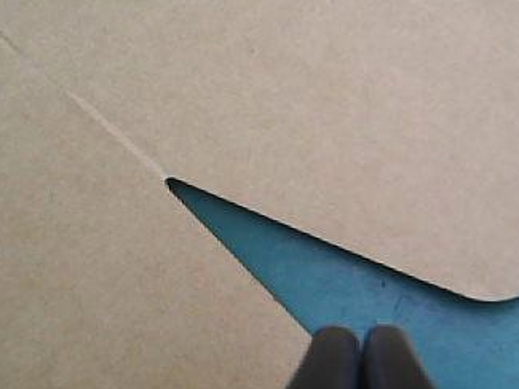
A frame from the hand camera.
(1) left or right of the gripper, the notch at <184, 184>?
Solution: left
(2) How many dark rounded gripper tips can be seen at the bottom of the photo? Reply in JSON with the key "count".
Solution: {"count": 2}
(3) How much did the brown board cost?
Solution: The photo can't show what the board cost.
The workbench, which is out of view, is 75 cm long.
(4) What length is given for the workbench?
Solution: 75 cm
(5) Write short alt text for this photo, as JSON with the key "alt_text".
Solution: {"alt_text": "A tan board with a pointed cut-out showing a blue surface beneath, and dark gripper tips at the bottom edge"}
